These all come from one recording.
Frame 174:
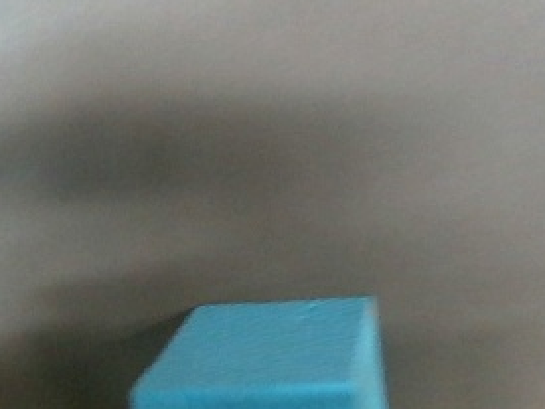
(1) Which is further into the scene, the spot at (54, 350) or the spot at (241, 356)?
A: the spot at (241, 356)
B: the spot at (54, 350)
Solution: B
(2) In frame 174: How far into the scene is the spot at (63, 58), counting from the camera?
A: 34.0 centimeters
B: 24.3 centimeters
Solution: B
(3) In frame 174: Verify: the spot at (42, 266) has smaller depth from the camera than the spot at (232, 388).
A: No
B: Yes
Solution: A
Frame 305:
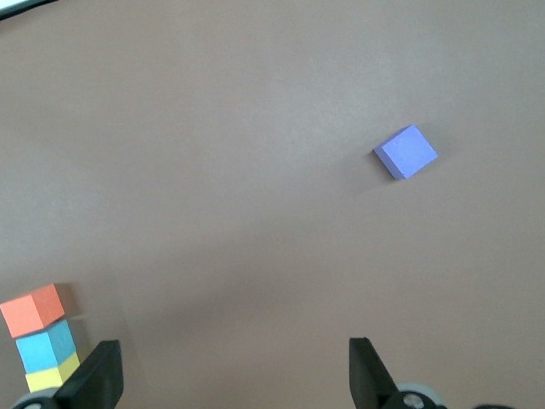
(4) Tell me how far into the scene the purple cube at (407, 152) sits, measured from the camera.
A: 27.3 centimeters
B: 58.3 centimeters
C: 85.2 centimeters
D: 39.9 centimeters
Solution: B
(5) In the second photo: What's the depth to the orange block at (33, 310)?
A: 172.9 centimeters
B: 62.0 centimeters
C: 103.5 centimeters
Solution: B
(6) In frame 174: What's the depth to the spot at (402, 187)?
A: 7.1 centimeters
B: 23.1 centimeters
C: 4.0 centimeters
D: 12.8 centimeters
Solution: B
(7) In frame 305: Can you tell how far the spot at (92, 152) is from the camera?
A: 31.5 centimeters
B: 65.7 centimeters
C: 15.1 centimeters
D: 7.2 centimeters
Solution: B
